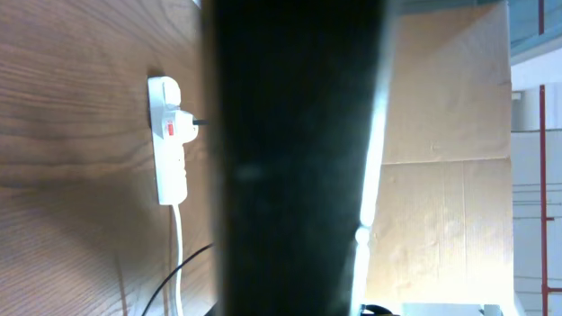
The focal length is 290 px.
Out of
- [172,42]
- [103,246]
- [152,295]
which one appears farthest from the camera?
[172,42]

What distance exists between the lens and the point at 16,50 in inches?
10.13

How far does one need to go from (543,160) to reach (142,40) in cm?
331.4

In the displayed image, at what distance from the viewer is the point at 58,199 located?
29.1 cm

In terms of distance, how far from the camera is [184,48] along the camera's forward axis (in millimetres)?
590

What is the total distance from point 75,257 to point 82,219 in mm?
39

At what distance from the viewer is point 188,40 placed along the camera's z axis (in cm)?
60.7

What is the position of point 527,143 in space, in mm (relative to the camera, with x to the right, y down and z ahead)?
(2207, -129, 2575)

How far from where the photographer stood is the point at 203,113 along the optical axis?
2.219ft

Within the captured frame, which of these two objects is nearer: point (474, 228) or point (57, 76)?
point (57, 76)

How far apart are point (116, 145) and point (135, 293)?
20.5 cm

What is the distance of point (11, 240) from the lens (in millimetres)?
245

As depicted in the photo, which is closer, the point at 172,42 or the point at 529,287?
the point at 172,42

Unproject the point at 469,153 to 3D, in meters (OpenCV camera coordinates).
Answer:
(0.510, -0.012, 0.780)

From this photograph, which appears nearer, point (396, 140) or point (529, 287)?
point (396, 140)

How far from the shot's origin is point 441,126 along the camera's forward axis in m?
0.789

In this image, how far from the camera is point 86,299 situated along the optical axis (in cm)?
31.9

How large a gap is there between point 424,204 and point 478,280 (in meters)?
0.255

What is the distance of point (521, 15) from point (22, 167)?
353.4cm

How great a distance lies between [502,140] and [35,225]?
3.138ft

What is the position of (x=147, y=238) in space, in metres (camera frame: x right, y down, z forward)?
(-0.199, 0.120, 0.436)

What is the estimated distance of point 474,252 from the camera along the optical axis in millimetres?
796

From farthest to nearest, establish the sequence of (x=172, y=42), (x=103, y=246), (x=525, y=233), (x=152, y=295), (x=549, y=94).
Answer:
(x=525, y=233) > (x=549, y=94) > (x=172, y=42) > (x=152, y=295) > (x=103, y=246)
